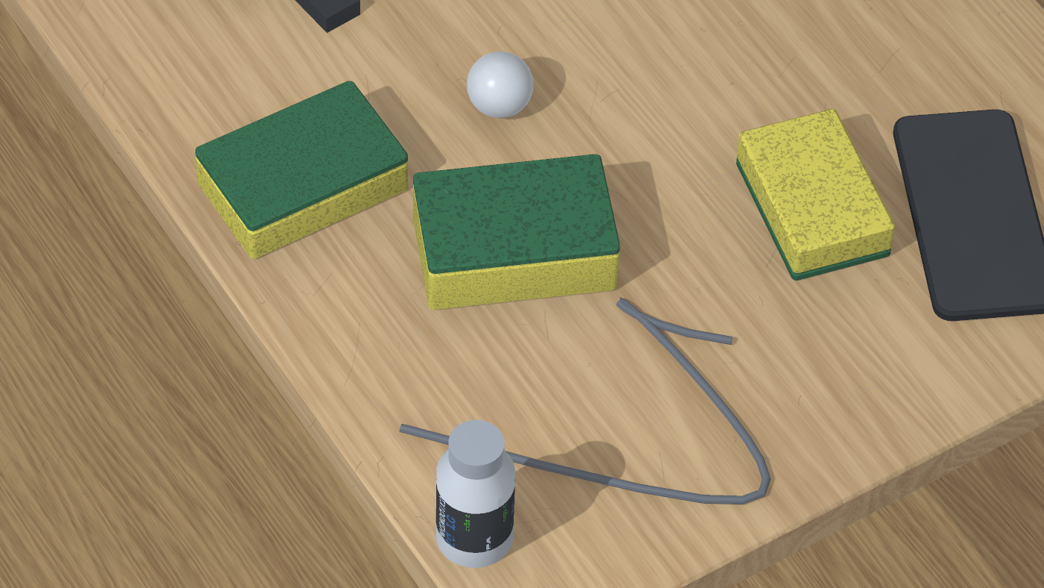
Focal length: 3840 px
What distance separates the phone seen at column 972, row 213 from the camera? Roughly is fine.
The picture puts the phone seen at column 972, row 213 at a depth of 2.3 m.
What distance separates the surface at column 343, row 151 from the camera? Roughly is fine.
The picture puts the surface at column 343, row 151 at a depth of 2.2 m.
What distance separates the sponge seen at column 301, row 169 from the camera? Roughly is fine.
The picture puts the sponge seen at column 301, row 169 at a depth of 2.2 m.
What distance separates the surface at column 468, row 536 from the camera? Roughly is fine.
The picture puts the surface at column 468, row 536 at a depth of 2.1 m.
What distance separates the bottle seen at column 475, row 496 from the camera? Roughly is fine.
The picture puts the bottle seen at column 475, row 496 at a depth of 2.1 m.
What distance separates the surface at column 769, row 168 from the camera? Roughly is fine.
The picture puts the surface at column 769, row 168 at a depth of 2.2 m.
